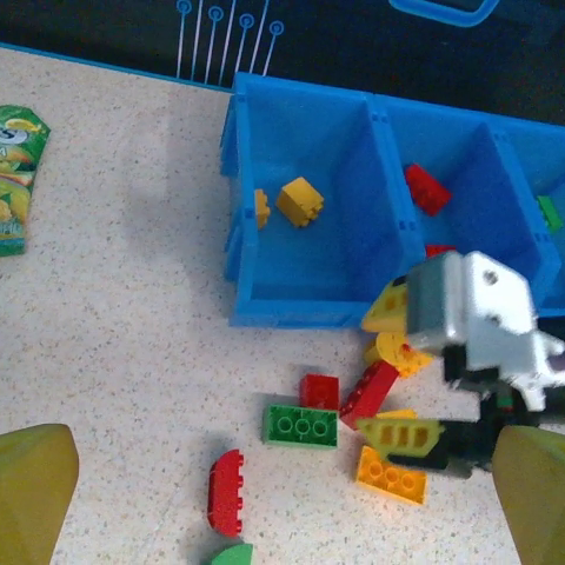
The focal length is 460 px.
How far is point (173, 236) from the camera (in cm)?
47.9
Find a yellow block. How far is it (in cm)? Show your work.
Location: (301, 203)
Edges: (284, 186), (315, 218)
Size in pixels = sqrt((315 - 284)**2 + (218 - 186)**2) = 45 px
Physical size ~ 4.9 cm
Distance from the camera = focal length * physical size / size in pixels = 460 * 4.9 / 45 = 50.1 cm
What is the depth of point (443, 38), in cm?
56.7
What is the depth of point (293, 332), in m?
0.463
